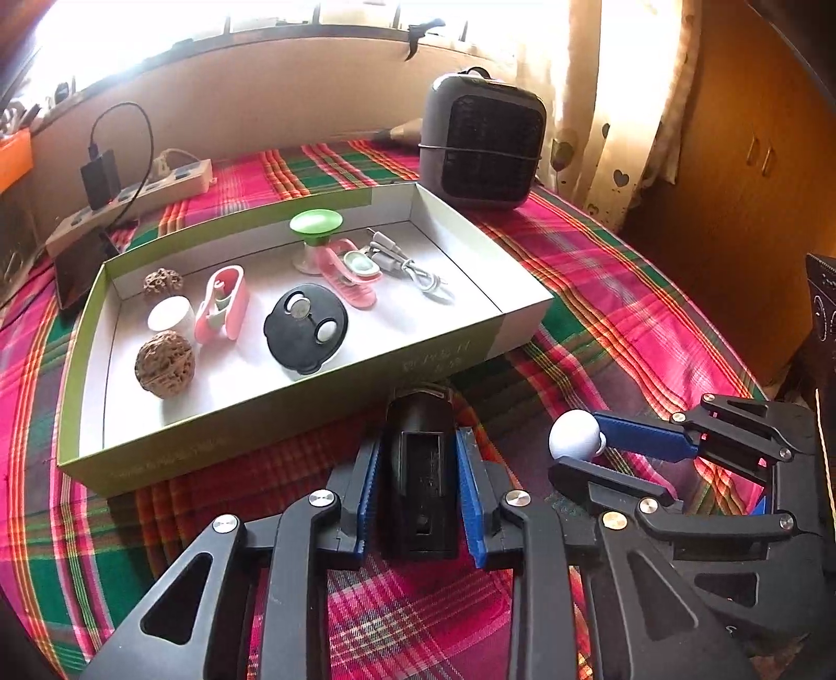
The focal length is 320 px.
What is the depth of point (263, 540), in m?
0.066
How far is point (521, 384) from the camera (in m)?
0.159
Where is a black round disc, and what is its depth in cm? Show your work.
Pixel: (294, 346)
Endpoints: (279, 363), (332, 292)
Size in pixels = √((332 - 279)² + (363 - 292)²) = 89 px
Actual size ≈ 4.0 cm
Distance from the camera = focal length × actual size / size in pixels = 320 × 4.0 / 89 = 14.4 cm
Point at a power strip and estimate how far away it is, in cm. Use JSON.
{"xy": [189, 180], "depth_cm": 25.2}
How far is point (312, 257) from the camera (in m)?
0.186
